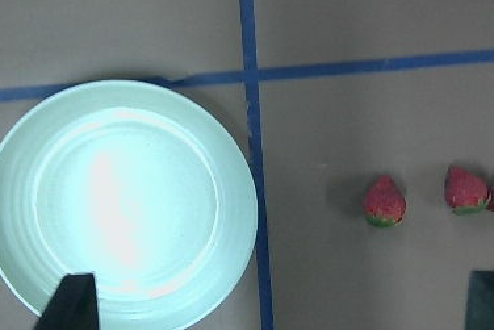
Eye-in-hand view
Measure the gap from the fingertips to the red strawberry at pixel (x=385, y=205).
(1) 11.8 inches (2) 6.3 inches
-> 1
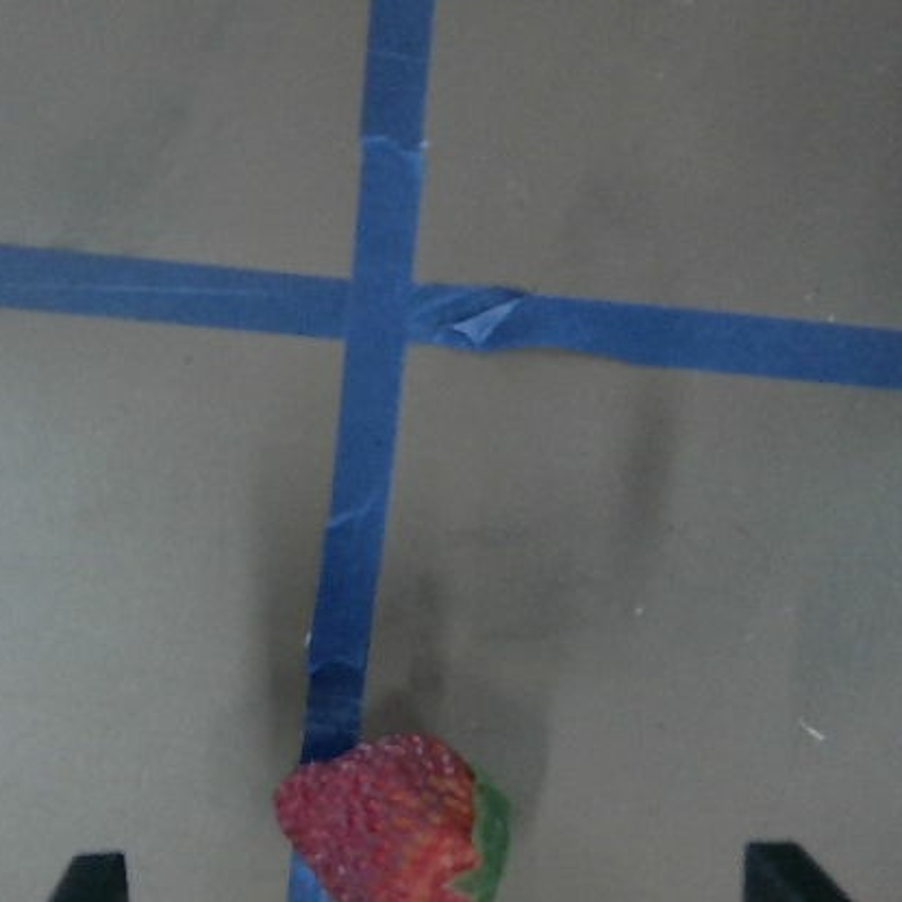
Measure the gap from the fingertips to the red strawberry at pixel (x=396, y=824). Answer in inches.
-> 0.3 inches
